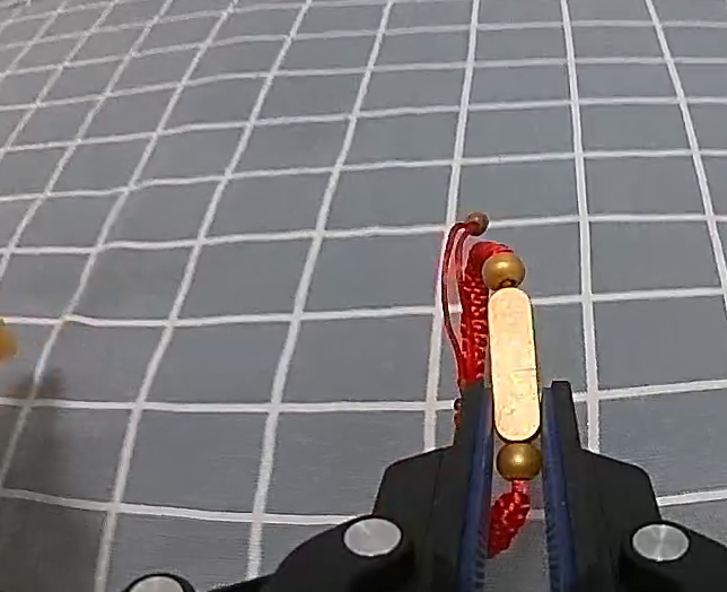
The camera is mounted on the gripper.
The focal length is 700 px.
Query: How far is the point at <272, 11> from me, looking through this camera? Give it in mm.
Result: 380 millimetres
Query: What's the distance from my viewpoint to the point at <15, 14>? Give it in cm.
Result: 44.9 centimetres
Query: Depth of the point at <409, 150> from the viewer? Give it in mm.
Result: 285 millimetres
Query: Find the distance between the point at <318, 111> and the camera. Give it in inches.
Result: 12.3 inches
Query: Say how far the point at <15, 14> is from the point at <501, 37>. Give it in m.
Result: 0.367 metres
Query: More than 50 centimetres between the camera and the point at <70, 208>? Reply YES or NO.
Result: NO
